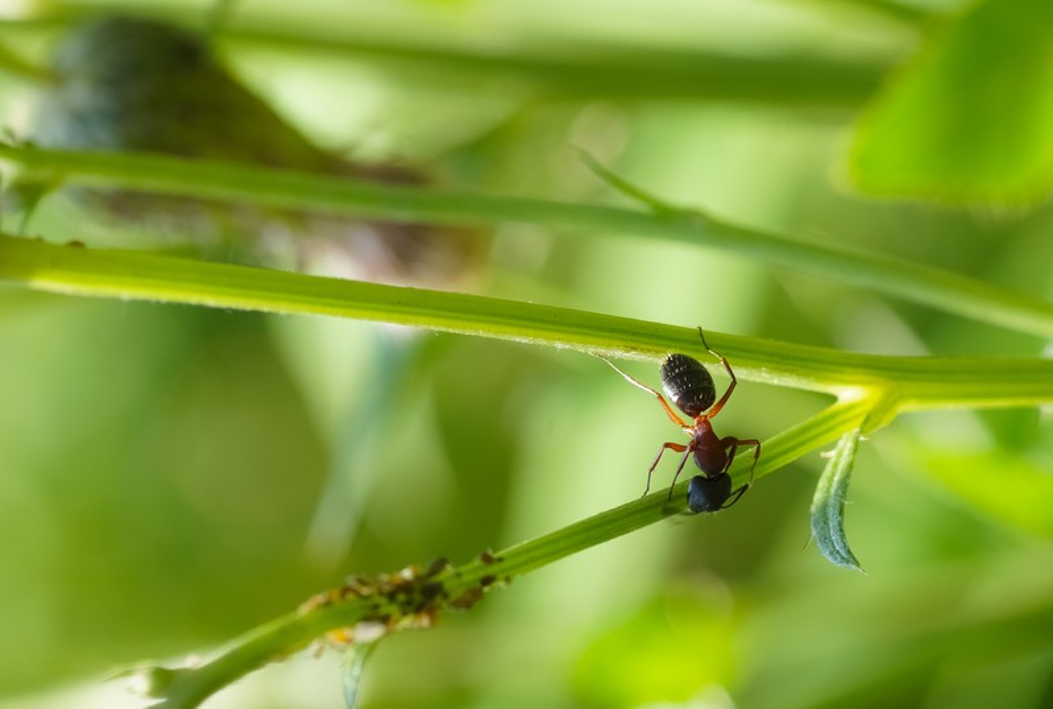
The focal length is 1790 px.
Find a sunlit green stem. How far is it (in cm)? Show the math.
Position in the image: (501, 562)
Edge pixels: (164, 693), (870, 403)
Apparent size = √((870 - 164)² + (693 - 403)²) = 763 px
Real size ≈ 3.9 cm
Distance from the camera = focal length × real size / apparent size = 1790 × 3.9 / 763 = 9.1 cm
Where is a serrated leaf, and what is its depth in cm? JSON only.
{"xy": [834, 504], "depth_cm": 9.6}
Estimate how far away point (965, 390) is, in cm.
10.2
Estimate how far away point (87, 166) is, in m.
0.112
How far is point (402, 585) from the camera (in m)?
0.095
